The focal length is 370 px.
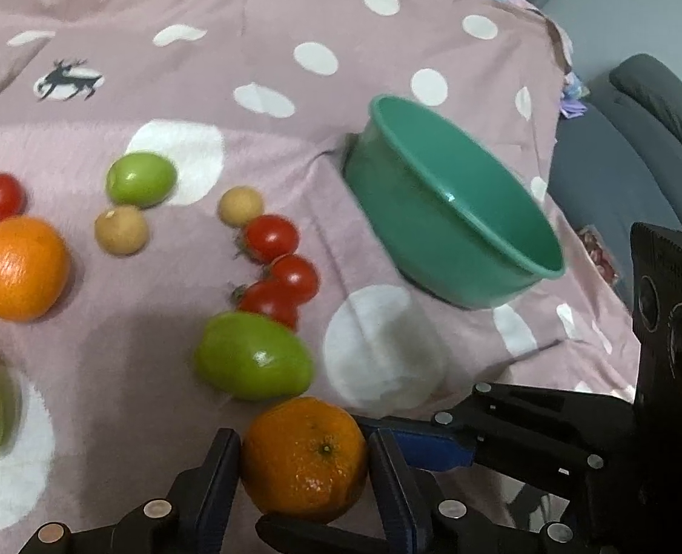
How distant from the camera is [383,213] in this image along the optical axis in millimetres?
244

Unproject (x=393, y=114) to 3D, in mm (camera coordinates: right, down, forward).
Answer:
(50, -150, 319)

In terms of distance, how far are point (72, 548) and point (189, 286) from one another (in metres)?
0.14

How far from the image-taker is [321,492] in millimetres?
93

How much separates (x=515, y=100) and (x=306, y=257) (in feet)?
1.95

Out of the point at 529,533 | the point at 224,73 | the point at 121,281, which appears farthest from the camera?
the point at 224,73

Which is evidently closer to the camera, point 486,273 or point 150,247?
point 150,247

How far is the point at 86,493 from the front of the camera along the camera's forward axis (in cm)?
9.7

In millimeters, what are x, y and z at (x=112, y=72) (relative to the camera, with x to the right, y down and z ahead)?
(-211, -214, 277)

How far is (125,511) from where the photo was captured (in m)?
0.10

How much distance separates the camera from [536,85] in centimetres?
59.0

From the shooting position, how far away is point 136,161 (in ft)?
0.59

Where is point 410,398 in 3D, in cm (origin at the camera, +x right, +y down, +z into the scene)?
(3.5, 5.9, 17.7)

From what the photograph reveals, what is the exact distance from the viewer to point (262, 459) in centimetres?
9.8

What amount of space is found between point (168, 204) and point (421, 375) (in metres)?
0.18

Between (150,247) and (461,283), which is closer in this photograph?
(150,247)

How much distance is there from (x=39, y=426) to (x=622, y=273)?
0.85 meters

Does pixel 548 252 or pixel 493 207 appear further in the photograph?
pixel 493 207

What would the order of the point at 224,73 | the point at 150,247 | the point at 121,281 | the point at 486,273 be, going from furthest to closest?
the point at 224,73 → the point at 486,273 → the point at 150,247 → the point at 121,281

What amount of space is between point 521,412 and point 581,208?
709 millimetres

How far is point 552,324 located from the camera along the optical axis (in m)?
0.39

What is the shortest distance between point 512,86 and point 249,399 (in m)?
0.69

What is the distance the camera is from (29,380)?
0.361 ft
